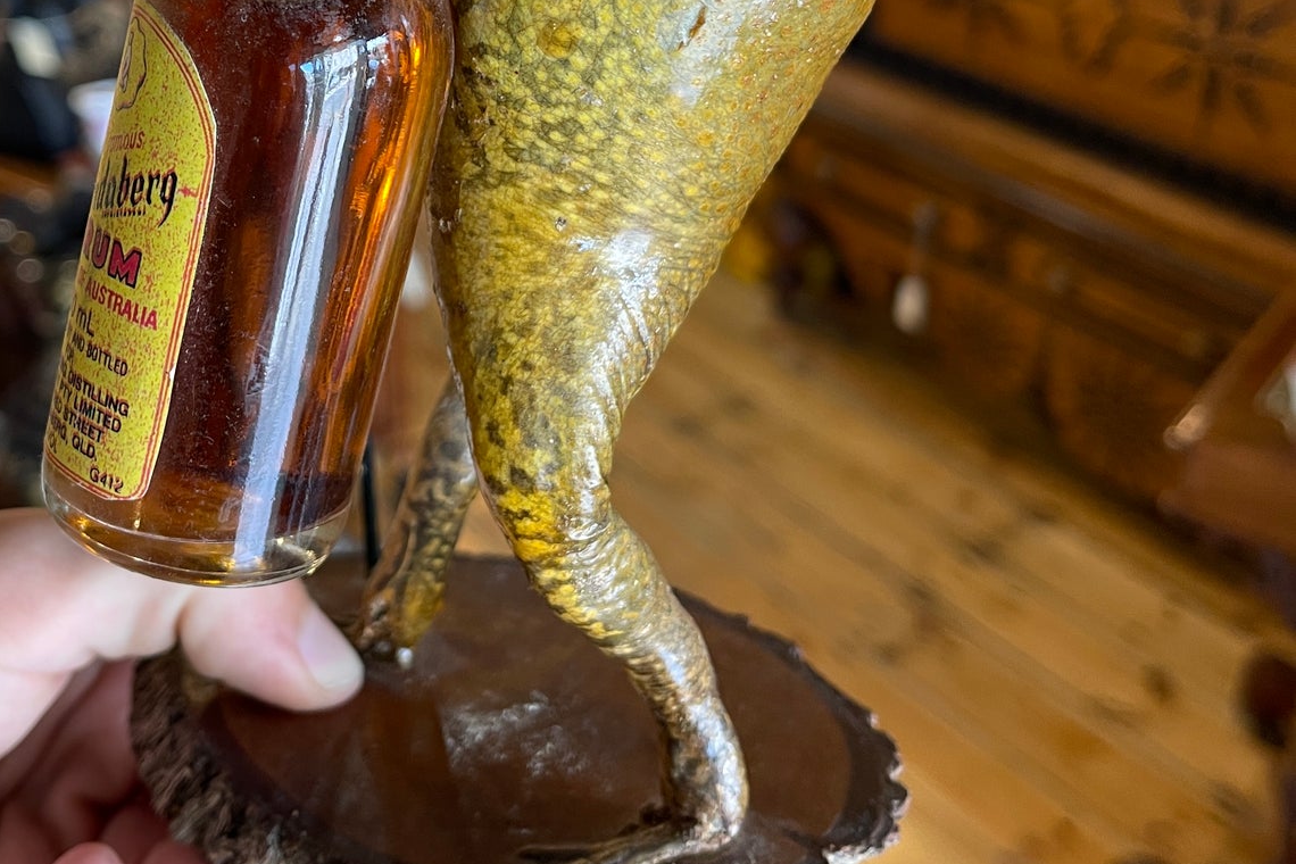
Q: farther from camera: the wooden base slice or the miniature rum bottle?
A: wooden base slice
